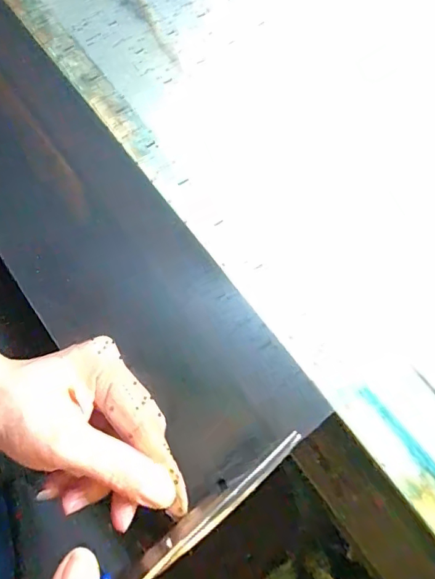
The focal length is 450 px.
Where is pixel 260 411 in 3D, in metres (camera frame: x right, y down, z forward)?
(0.016, 0.055, 0.260)

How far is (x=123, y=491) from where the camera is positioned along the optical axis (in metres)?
0.242

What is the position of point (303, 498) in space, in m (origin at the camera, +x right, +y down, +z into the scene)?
(0.061, 0.168, 0.479)

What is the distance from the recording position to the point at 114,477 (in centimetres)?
24.0

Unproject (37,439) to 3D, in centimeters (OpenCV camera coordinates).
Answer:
(-9.0, 7.0, 22.9)

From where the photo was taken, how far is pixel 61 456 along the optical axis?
0.756 ft

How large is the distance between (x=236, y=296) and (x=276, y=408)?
0.057m

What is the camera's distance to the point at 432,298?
521mm

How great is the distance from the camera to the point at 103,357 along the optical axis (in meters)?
0.252

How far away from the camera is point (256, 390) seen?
26.3cm

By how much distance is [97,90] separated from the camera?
0.282m

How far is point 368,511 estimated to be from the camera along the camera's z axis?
1.570ft

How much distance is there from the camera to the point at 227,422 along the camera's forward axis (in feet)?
0.866
